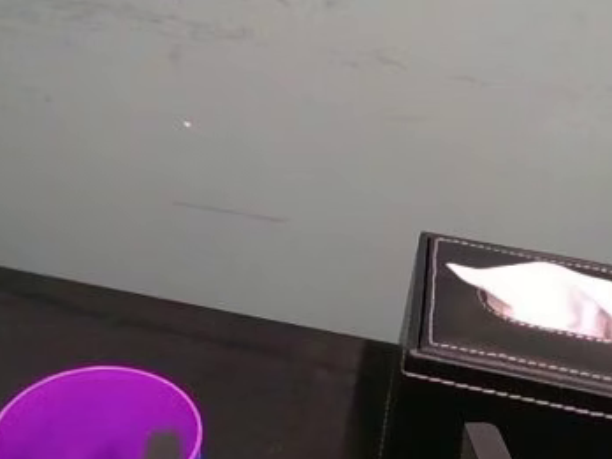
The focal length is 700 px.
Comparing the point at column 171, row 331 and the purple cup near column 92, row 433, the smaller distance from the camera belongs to the purple cup near column 92, row 433.
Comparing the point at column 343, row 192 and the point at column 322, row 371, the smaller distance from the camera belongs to the point at column 322, row 371.
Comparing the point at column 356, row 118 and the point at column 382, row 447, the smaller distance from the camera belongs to the point at column 382, row 447.
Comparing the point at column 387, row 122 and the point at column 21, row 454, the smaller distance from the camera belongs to the point at column 21, row 454.
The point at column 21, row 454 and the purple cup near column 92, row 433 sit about 1.1 inches from each other.
